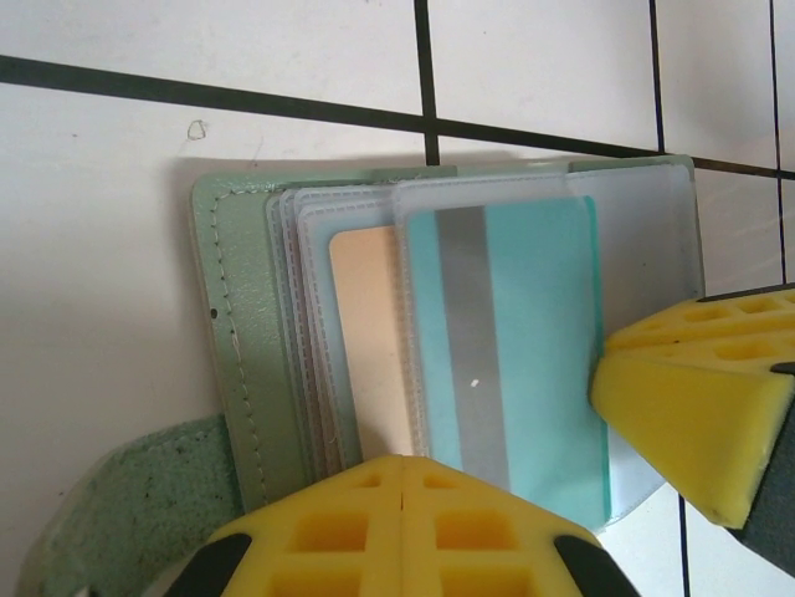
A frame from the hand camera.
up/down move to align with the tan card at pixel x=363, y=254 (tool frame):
Up 40 mm
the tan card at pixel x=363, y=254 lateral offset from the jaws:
Left 7 mm
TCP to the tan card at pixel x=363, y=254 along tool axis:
17 mm
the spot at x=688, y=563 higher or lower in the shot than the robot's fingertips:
Lower
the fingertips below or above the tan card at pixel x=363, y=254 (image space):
Below
